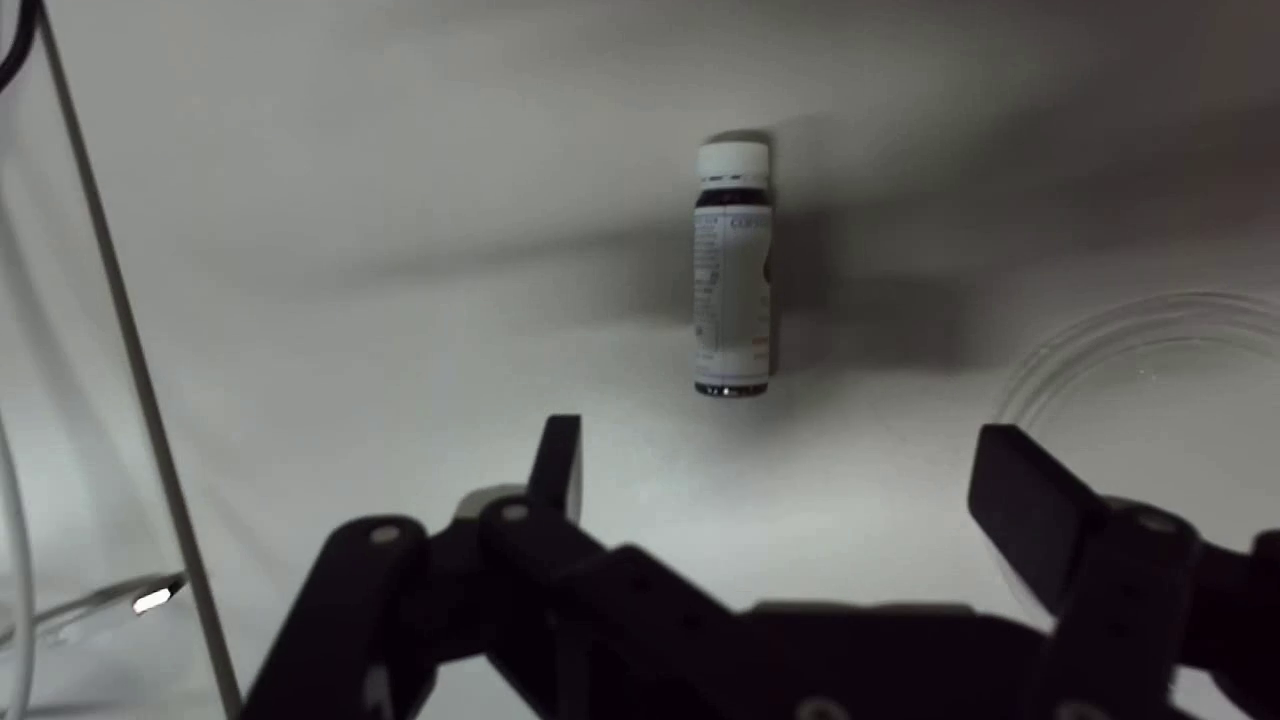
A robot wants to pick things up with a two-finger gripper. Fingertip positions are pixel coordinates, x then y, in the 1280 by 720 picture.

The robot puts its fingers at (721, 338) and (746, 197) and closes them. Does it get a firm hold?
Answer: No

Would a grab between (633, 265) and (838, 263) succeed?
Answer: Yes

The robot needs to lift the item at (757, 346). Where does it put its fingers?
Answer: [[663, 269], [806, 268]]

